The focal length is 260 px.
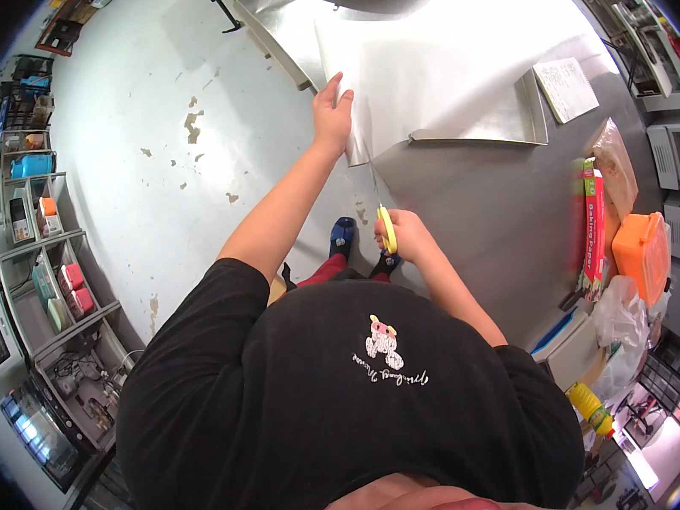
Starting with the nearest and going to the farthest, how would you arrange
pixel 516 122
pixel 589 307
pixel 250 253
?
pixel 250 253 < pixel 516 122 < pixel 589 307

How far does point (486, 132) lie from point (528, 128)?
0.400 ft

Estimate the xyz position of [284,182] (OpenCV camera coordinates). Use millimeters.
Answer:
(-76, -99, 342)

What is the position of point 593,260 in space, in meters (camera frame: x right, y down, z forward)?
(0.625, 0.010, 0.413)

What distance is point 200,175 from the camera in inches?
51.21

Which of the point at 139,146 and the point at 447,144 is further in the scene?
the point at 139,146

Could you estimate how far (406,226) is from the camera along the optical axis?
1.215 ft

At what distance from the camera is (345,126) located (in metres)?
0.360

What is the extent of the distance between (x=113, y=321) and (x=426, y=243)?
2.597 m

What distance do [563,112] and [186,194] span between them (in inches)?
67.96

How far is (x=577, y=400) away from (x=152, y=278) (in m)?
2.381

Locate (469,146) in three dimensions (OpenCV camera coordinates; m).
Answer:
(0.256, -0.219, 0.442)

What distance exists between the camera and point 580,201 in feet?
1.418

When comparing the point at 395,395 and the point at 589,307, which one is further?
the point at 589,307

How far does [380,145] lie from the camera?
0.372m

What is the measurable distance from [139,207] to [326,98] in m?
1.676

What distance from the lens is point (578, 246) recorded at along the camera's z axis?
1.502 feet

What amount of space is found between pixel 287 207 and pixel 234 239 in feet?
0.264

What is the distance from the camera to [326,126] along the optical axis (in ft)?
1.166

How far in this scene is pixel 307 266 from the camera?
1.344m

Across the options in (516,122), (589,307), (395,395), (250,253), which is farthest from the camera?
(589,307)

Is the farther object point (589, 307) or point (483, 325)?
point (589, 307)

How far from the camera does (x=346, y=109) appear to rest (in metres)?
0.360
